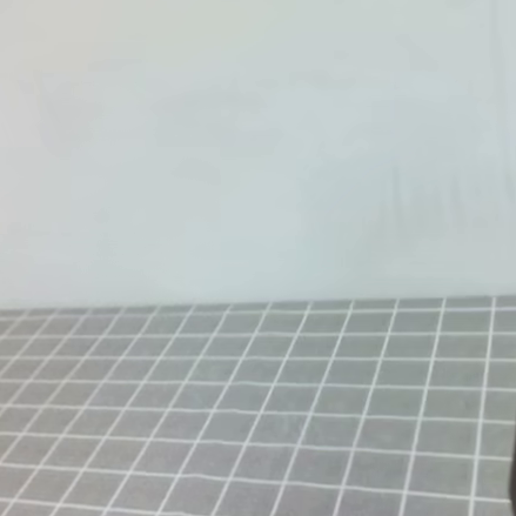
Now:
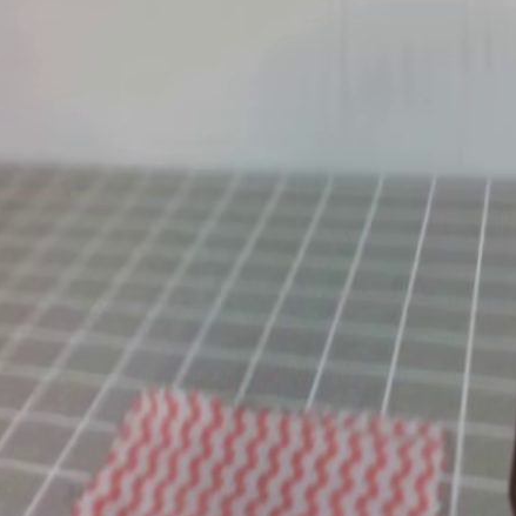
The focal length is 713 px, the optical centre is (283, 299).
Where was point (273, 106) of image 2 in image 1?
[340, 240]
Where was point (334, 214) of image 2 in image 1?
[406, 337]
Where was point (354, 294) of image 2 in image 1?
[432, 418]
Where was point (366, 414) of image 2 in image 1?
out of view
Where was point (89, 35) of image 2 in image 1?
[173, 195]
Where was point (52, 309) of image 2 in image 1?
[154, 449]
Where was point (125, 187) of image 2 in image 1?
[211, 323]
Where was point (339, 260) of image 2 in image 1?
[414, 383]
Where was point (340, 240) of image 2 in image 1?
[414, 363]
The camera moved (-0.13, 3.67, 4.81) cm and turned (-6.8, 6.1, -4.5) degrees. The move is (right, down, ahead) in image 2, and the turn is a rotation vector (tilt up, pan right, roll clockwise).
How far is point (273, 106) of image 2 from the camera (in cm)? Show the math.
Same point in image 1: (340, 240)
Lens distortion: small
Corrected for the turn = (340, 240) rotated by (6.8, -6.1, 4.5) degrees = (272, 156)
Disparity in y = 156 - 106 = 50 px
Pixels from centre = 156 - 299 = -143 px
Depth = (focal length * move down - pixels from centre * move ahead) / disparity = (713 * 3.67 - (-143) * 4.81) / 50 = (2616.71 - (-687.83)) / 50 = 3304.54 / 50 = 66.1 cm
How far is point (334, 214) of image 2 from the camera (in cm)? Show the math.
Same point in image 1: (406, 337)
Lens distortion: small
Corrected for the turn = (406, 337) rotated by (6.8, -6.1, 4.5) degrees = (329, 259)
Disparity in y = 259 - 214 = 45 px
Pixels from centre = 259 - 299 = -40 px
Depth = (focal length * move down - pixels from centre * move ahead) / disparity = (713 * 3.67 - (-40) * 4.81) / 45 = (2616.71 - (-192.4)) / 45 = 2809.11 / 45 = 62.4 cm
